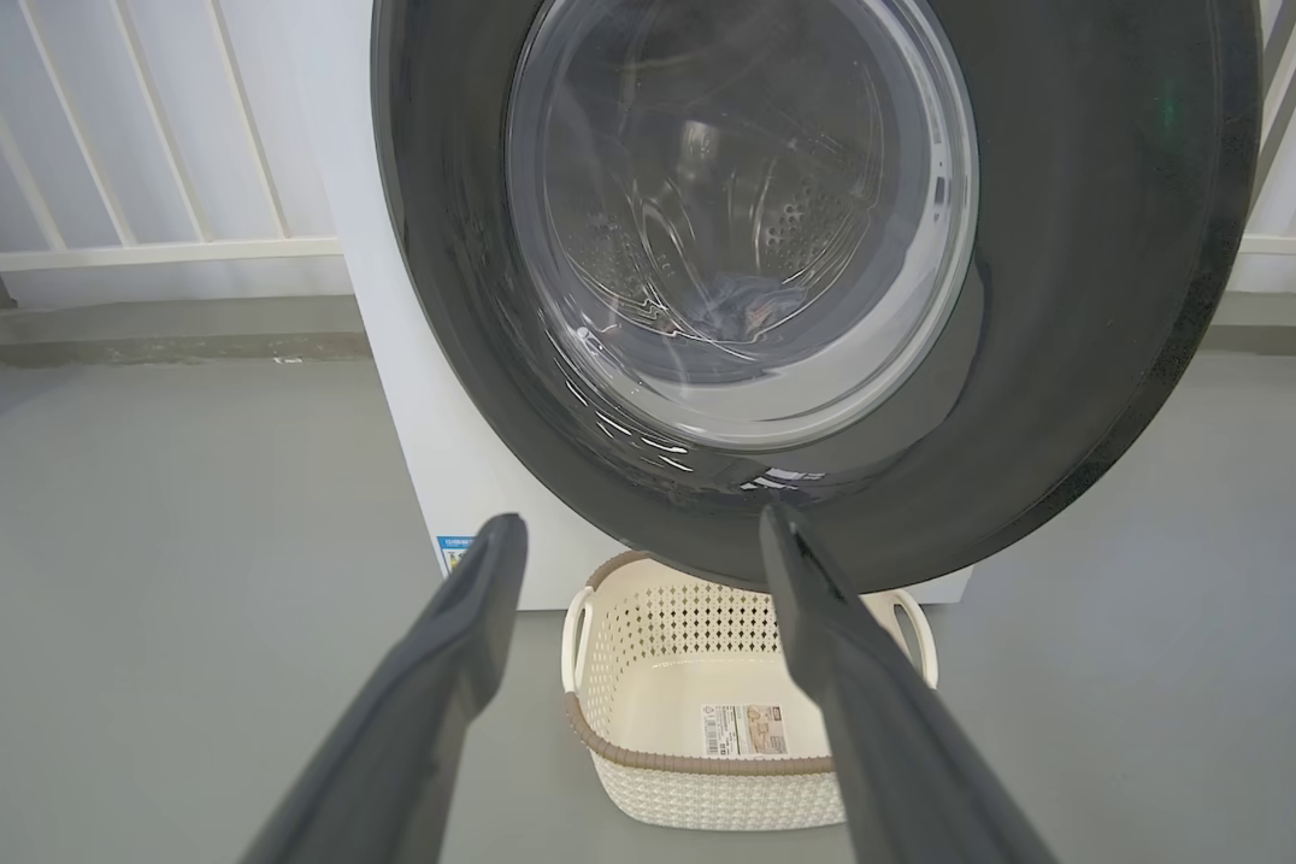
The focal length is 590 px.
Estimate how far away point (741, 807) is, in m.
0.398
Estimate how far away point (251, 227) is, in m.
1.052
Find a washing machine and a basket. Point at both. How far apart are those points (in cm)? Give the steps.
Washing machine: at (788, 248), depth ≈ 45.7 cm
Basket: at (696, 724), depth ≈ 54.0 cm
Difference in the image plane ≈ 42.2 cm
Depth difference = 54.0 − 45.7 = 8.3 cm
Straight-line distance = √(difference in the image plane² + depth difference²) = √(42.2² + 8.3²) = 43.0 cm
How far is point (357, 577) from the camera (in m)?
0.705
